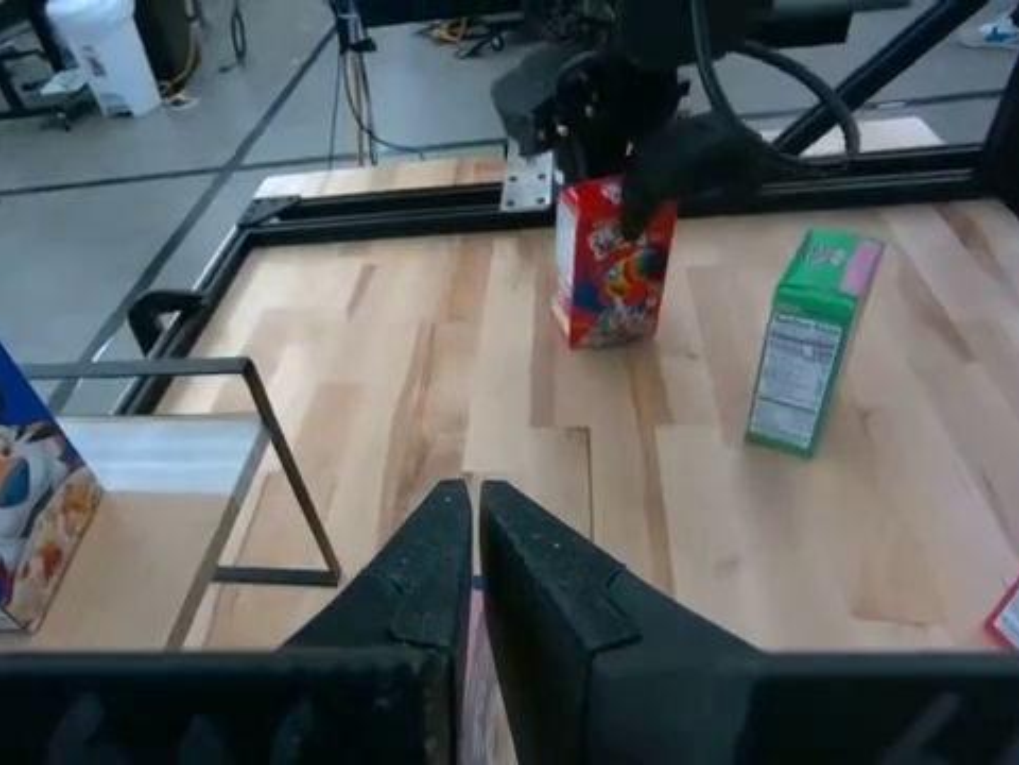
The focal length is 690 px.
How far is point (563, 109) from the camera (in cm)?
38.6
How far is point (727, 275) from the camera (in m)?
0.594
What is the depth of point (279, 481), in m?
0.500
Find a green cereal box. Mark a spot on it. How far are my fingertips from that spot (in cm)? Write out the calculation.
Where the fingertips would meet: at (475, 509), depth ≈ 11.0 cm
Green cereal box: at (822, 287), depth ≈ 37.1 cm
Forward = object depth - fingertip depth = 37.1 - 11.0 = 26.1 cm
Right of the fingertips ≈ 21.3 cm
Down from the fingertips ≈ -7.4 cm
Total distance = √(forward² + right² + down²) = √(26.1² + 21.3² + (-7.4)²) = 34.5 cm
